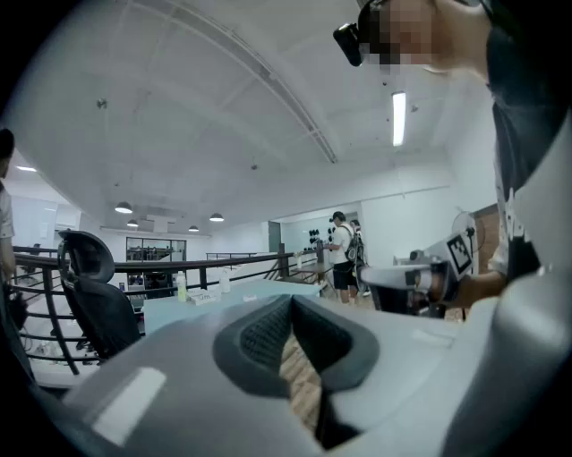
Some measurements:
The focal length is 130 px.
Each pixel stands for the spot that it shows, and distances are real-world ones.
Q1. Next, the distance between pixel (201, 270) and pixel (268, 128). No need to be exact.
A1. about 3.1 m

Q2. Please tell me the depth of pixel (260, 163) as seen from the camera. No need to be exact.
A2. about 3.9 m

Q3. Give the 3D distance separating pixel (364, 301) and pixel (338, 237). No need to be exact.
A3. about 1.5 m

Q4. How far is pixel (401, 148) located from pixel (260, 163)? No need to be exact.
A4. about 4.0 m

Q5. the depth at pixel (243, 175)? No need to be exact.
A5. about 4.6 m

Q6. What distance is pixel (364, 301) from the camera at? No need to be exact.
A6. about 2.3 m

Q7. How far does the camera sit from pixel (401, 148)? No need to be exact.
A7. about 2.5 m

